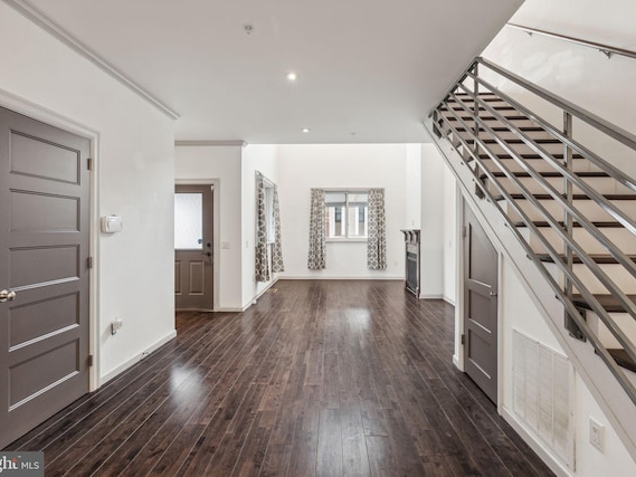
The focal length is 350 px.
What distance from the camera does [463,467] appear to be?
1950 millimetres

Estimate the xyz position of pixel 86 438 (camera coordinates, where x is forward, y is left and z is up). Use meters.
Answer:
(2.25, 1.47, -1.27)

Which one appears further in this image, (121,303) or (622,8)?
(121,303)

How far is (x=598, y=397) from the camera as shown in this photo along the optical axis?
1.30 metres

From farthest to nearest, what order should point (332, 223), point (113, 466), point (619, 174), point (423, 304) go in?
point (332, 223) → point (423, 304) → point (113, 466) → point (619, 174)

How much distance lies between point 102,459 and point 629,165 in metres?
3.74

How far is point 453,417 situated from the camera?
8.12 feet

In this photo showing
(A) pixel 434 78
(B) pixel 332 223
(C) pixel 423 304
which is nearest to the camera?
(A) pixel 434 78

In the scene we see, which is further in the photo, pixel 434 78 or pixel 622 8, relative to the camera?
pixel 434 78

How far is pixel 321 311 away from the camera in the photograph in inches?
227

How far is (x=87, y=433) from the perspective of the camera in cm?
230

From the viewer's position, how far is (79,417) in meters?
2.50

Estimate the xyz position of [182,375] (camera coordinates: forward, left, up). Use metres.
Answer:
(3.22, 1.23, -1.26)

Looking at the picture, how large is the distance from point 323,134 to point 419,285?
3540 millimetres

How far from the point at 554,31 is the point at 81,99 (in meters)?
4.22

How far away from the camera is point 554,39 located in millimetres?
3178

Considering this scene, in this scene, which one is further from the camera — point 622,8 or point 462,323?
point 462,323

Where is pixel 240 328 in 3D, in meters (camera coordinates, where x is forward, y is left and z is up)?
(4.72, 1.04, -1.22)

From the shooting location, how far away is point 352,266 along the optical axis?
929 cm

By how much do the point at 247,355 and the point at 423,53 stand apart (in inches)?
129

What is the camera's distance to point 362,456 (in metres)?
2.06

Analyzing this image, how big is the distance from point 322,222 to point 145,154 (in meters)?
5.80

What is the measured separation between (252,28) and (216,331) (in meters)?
3.59
